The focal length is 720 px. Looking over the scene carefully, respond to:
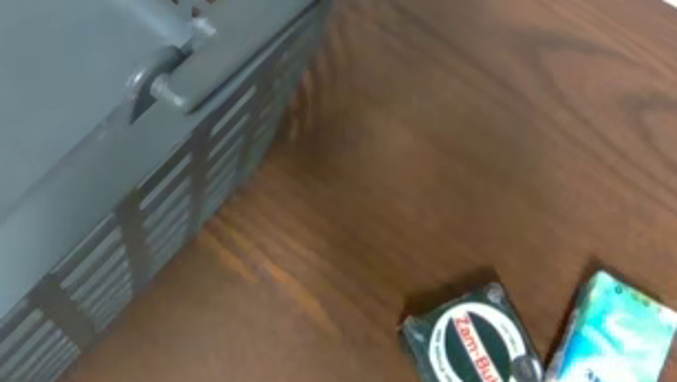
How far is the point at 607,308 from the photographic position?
0.426m

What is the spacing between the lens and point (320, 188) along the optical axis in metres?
0.455

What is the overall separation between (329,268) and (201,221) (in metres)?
0.090

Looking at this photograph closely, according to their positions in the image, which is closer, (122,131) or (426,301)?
(122,131)

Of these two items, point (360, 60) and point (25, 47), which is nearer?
point (25, 47)

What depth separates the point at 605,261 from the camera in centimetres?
46.9

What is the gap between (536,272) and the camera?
1.503 feet

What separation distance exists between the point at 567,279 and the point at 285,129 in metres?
0.201

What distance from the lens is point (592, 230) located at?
1.559 ft

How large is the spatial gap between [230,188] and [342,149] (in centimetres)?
10.4

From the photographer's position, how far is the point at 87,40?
0.457 meters

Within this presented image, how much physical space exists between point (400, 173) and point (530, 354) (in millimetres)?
135

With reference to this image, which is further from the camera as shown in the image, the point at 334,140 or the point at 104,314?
the point at 334,140

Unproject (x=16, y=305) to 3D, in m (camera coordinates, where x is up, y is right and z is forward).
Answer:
(-0.025, -0.070, 0.150)

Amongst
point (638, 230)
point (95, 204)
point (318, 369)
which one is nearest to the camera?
point (95, 204)

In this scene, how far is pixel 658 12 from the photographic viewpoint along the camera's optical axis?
55.2 cm

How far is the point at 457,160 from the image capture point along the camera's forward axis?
478mm

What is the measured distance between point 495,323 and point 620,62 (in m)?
0.231

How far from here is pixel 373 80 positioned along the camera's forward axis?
49.0cm

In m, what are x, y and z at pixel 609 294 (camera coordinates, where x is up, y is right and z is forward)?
(-0.060, 0.156, 0.430)

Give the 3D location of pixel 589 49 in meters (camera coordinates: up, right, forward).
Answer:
(0.101, 0.178, 0.529)

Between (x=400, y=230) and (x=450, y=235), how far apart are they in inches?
1.28

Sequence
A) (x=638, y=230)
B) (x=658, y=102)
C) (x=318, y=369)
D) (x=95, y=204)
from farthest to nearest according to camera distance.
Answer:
(x=658, y=102) → (x=638, y=230) → (x=318, y=369) → (x=95, y=204)
